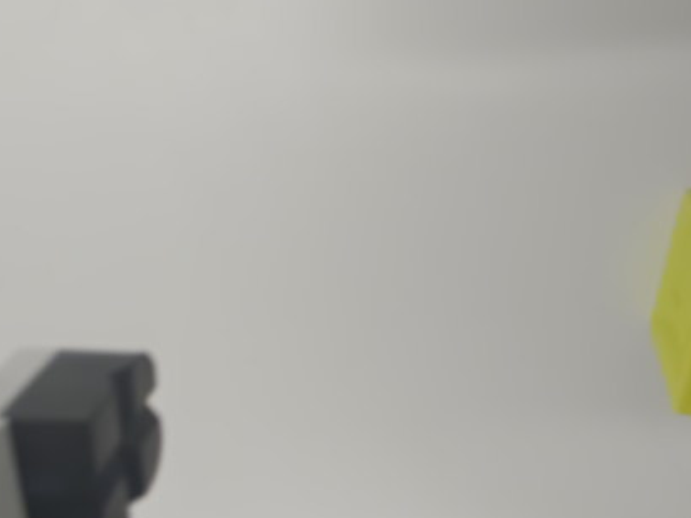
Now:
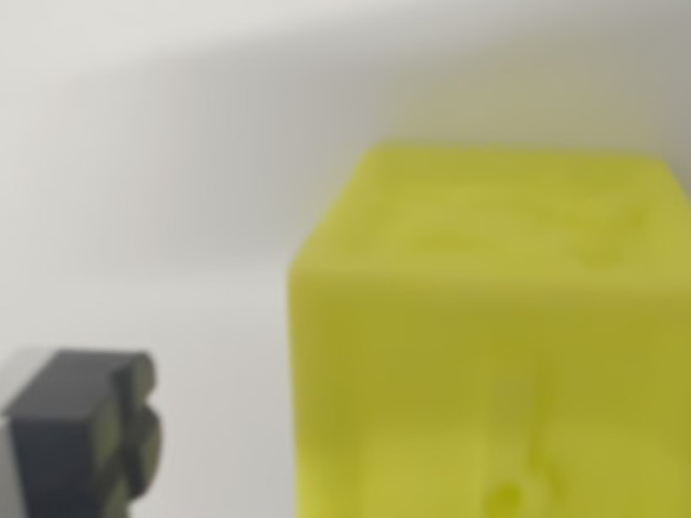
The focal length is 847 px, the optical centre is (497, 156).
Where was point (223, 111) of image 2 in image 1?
[619, 164]
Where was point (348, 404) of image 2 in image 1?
out of view
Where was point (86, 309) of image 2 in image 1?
[521, 254]
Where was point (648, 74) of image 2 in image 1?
out of view
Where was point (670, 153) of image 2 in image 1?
out of view
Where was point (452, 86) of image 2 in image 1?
out of view
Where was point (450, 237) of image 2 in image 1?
out of view
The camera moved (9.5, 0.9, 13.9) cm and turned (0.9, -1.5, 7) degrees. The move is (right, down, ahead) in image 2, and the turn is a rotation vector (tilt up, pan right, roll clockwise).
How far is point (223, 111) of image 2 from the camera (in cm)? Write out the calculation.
In image 1: (619, 164)
Lens distortion: small
Corrected for the turn = (619, 164) rotated by (-0.9, 1.5, -7) degrees = (643, 161)
Disparity in x = 643 − 223 = 420 px
Pixels from centre = 643 − 497 = 146 px
Depth = (focal length × move right − pixels from centre × move ahead) ÷ disparity = (847 × 9.5 − 146 × 13.9) ÷ 420 = (8046.5 − 2029.4) ÷ 420 = 6017.1 ÷ 420 = 14.3 cm
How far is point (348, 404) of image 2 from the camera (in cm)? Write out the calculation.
In image 1: out of view, so can't triangulate
Depth ≈ 10.2 cm
